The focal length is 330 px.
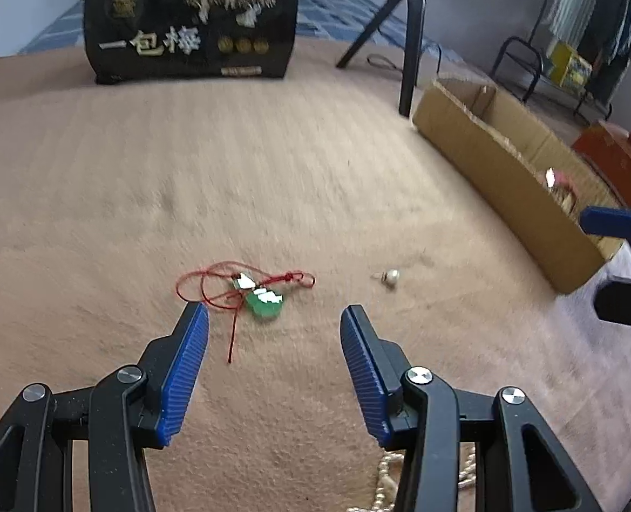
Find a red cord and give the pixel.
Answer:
(290, 277)

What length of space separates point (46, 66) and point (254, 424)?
0.483 m

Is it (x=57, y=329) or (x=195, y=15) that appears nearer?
(x=57, y=329)

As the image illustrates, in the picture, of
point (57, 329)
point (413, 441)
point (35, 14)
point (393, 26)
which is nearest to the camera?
point (413, 441)

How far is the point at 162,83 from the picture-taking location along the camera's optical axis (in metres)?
0.301

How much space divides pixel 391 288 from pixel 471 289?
0.070 m

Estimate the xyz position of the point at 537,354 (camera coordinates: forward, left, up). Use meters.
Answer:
(0.212, -0.177, -0.080)

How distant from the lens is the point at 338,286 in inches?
8.14

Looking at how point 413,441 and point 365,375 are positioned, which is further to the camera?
point 365,375

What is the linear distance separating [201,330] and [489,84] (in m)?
0.462

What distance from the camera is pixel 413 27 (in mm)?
319

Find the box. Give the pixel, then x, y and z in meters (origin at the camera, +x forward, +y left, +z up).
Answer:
[486,145], at (0.271, -0.163, 0.098)

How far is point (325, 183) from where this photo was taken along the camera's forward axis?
0.848ft

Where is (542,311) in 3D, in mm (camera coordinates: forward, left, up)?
(237, -197, -52)

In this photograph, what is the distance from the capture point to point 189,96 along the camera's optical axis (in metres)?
0.294

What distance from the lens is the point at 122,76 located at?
28.4cm

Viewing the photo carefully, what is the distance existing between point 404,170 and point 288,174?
0.112 metres

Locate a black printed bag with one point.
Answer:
(189, 26)

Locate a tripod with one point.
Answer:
(410, 26)

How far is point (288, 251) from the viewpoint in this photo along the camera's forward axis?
0.212 meters

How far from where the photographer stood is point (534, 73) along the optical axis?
55.28 inches
